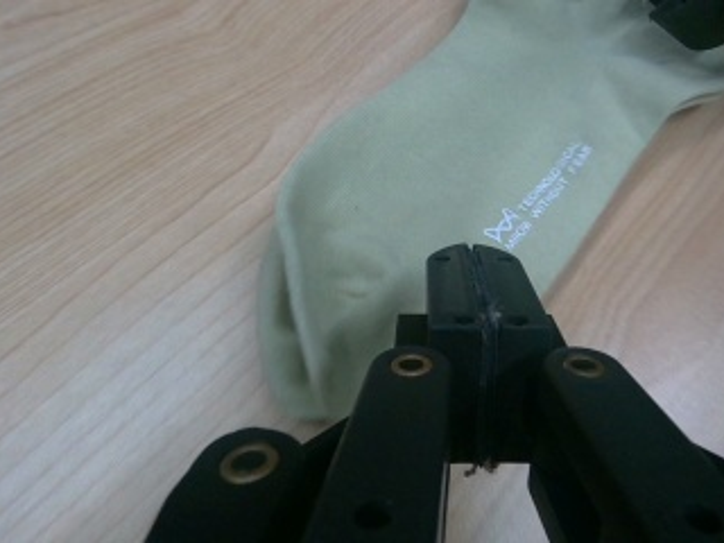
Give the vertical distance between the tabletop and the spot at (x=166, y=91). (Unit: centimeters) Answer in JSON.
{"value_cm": 0.0}
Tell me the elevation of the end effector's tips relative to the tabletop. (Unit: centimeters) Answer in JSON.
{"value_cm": 2.5}
